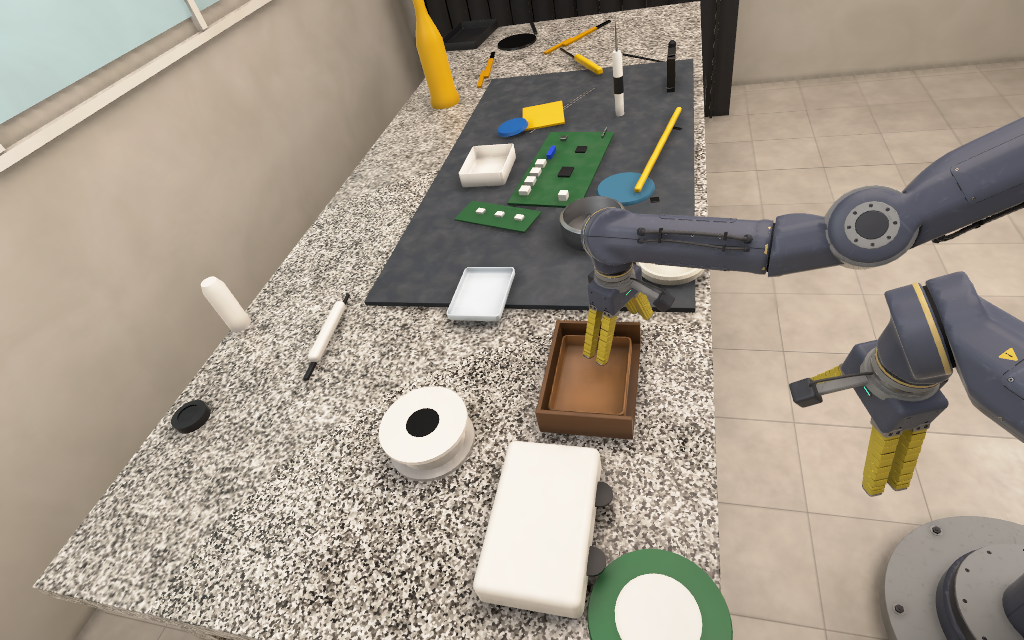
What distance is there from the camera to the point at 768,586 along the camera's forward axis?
1426 mm

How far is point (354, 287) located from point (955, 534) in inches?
64.14

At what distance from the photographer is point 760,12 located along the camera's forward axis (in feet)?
10.236

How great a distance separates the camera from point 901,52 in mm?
3110

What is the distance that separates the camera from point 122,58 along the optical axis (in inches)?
69.35

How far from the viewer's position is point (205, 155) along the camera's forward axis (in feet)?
6.825

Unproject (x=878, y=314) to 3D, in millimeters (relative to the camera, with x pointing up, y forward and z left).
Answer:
(20, 1978, -1313)

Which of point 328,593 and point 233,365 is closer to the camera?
point 328,593

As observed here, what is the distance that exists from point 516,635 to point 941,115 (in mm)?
3312

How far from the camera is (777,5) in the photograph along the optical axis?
121.20 inches

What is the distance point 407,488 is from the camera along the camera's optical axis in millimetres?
935

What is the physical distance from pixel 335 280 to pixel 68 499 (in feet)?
3.611

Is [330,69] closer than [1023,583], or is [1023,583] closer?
[1023,583]

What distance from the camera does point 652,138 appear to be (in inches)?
62.40

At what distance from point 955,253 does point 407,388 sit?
7.210 ft

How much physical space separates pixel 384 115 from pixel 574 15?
1.231 m

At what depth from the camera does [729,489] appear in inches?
64.02

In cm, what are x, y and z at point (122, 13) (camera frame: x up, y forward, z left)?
(96.7, 174.2, 122.9)

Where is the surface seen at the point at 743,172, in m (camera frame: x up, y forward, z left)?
(0.735, 2.753, -1.154)

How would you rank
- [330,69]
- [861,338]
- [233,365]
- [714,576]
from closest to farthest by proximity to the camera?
[714,576], [233,365], [861,338], [330,69]

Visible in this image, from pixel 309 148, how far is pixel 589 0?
1649 millimetres

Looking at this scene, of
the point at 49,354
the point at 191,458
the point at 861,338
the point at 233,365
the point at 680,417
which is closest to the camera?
the point at 680,417

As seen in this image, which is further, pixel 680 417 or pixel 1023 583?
pixel 1023 583
